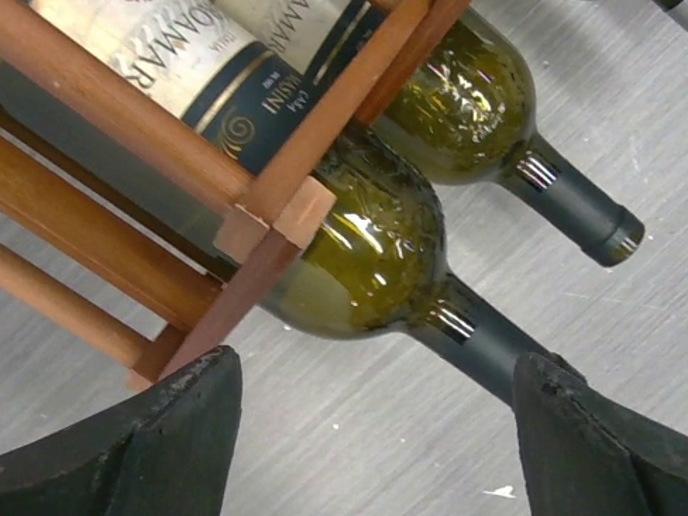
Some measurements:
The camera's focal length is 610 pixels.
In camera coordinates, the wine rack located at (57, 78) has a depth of 135 millimeters.
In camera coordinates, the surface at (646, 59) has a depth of 367 millimeters.
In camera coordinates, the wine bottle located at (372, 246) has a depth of 195 millimeters.
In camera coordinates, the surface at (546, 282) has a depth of 387 millimeters.
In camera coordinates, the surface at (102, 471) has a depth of 79 millimeters.
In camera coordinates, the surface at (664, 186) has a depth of 380 millimeters.
